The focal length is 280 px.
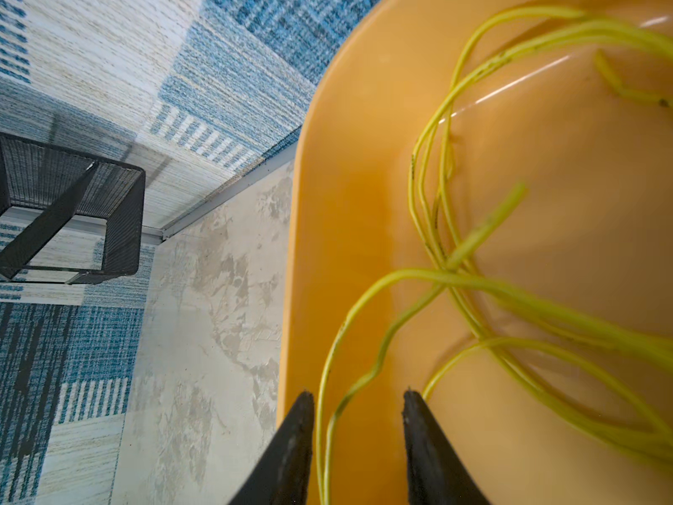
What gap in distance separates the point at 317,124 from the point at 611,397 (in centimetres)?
15.0

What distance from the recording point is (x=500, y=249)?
0.12 meters

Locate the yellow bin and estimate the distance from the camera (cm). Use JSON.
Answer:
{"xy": [353, 131], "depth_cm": 14.2}

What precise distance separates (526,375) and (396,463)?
0.07 metres

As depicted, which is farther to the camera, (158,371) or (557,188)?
(158,371)

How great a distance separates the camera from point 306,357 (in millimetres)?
120

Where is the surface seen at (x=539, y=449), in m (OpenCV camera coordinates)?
(0.075, 0.068, 0.100)

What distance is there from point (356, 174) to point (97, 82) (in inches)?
11.03

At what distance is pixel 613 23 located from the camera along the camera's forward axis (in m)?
0.09

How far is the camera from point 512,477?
0.10 meters

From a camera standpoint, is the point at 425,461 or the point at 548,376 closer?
the point at 425,461

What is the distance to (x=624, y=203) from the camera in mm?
91

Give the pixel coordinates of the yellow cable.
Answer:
[444, 270]

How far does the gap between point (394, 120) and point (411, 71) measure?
0.078 feet

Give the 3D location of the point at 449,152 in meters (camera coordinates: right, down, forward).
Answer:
(0.058, -0.048, 0.140)

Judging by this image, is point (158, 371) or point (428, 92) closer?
point (428, 92)

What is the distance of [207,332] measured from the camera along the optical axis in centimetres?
36.2

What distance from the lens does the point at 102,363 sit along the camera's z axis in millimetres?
654

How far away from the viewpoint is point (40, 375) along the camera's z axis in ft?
1.95
